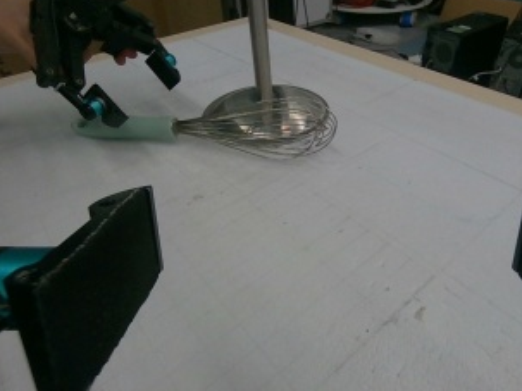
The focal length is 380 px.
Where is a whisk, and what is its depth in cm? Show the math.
Location: (279, 128)
Endpoints: (73, 127), (336, 127)
Apparent size = 336 - 73 = 263 px
Actual size: about 29.3 cm
Distance = focal length * actual size / apparent size = 380 * 29.3 / 263 = 42.3 cm
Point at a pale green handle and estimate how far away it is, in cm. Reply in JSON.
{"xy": [142, 128], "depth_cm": 39.0}
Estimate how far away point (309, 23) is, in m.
2.53
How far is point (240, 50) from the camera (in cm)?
61.1
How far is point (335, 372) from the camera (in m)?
0.20
